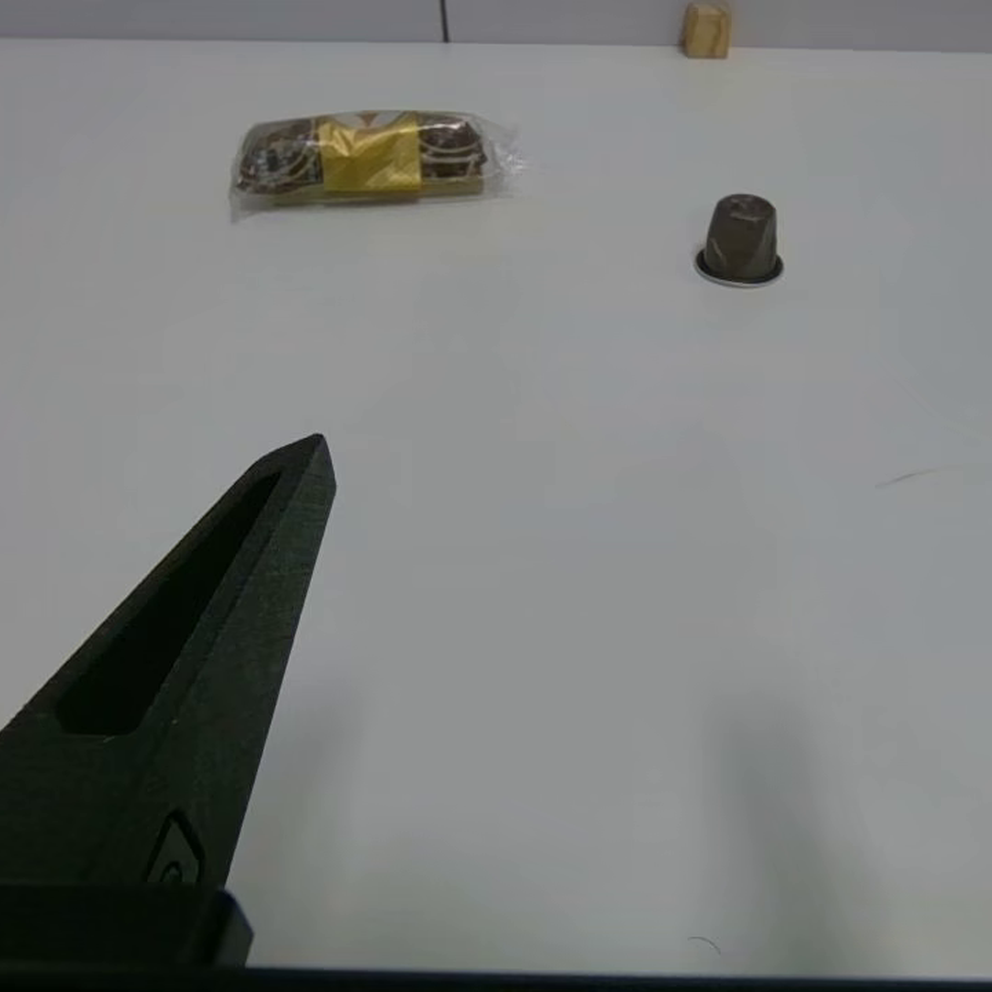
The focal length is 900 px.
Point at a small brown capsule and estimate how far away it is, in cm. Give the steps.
Pixel: (740, 241)
Edge pixels: (738, 193), (738, 284)
Apparent size = 284 - 193 = 91 px
Actual size ≈ 3.5 cm
Depth = focal length * actual size / apparent size = 900 * 3.5 / 91 = 34.6 cm
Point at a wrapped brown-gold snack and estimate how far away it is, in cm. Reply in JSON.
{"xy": [372, 153], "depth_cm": 38.2}
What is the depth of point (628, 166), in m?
0.436
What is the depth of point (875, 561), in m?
0.248
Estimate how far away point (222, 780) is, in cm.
8.3
